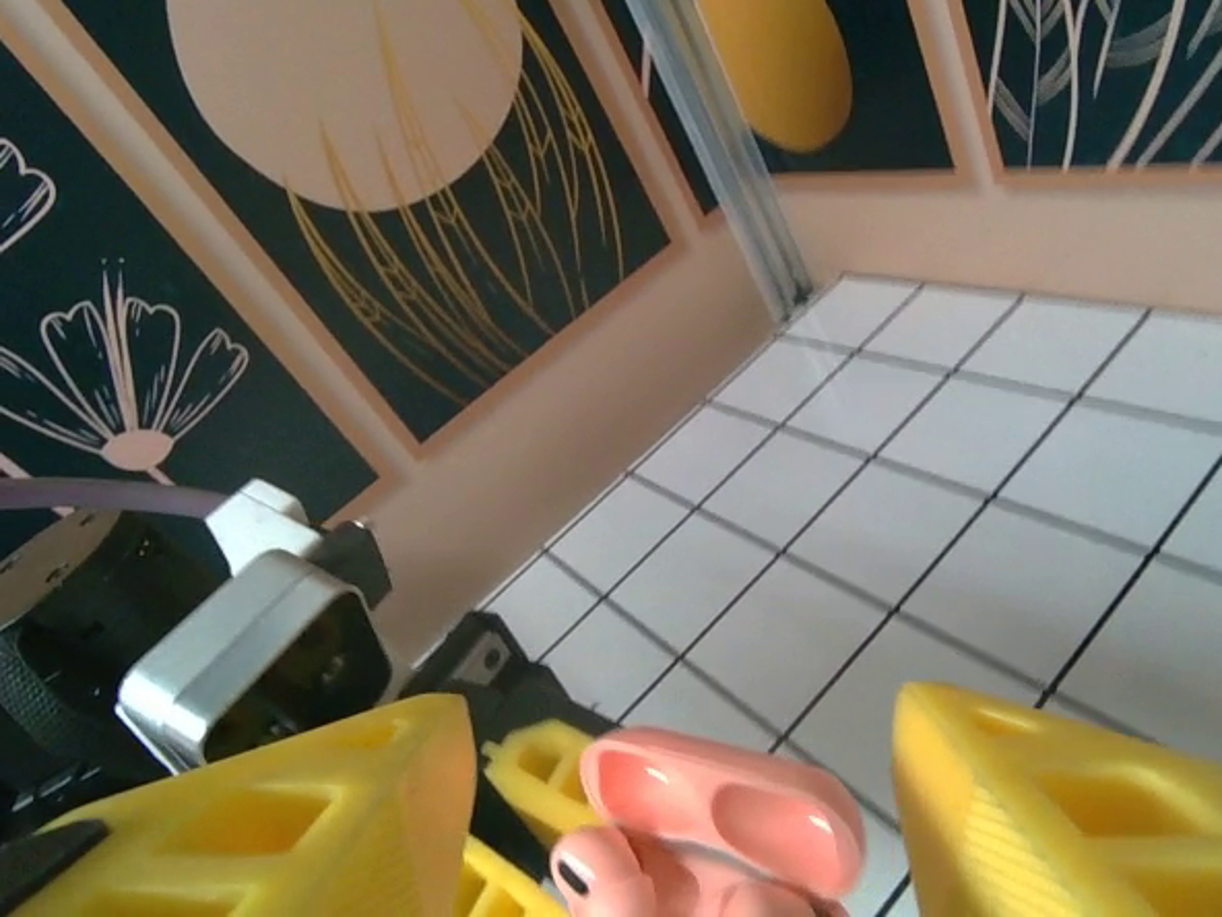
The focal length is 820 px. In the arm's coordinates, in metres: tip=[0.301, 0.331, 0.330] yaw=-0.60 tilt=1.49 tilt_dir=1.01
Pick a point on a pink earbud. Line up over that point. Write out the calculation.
Pink earbud: at (599, 874)
Spot straight below the gripper: below the image
Gap right in the image ~ -0.042 m
Gap up in the image ~ 0.023 m
Image right, in the arm's axes = (cos(yaw), sin(yaw)) = (cos(-0.60), sin(-0.60)) = (0.825, -0.565)
Image up, in the arm's axes = (-sin(yaw), cos(yaw)) = (0.565, 0.825)
Move = gap right * image right + gap up * image up = -0.042 * (0.825, -0.565) + 0.023 * (0.565, 0.825) = (-0.022, 0.043) m
New position = tip + move = (0.301, 0.331) + (-0.022, 0.043) = (0.279, 0.374) m
Length of the move = sqrt((-0.022)**2 + 0.043**2) = 0.048 m
Already lined up (within 0.02 m)? 0.048 >= 0.02, so no
